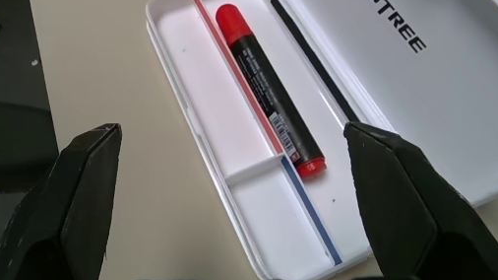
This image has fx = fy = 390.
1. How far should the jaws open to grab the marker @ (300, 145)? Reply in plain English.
Roughly 1.7 cm.
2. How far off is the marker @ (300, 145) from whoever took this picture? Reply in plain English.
The camera is 20.2 cm from the marker @ (300, 145).
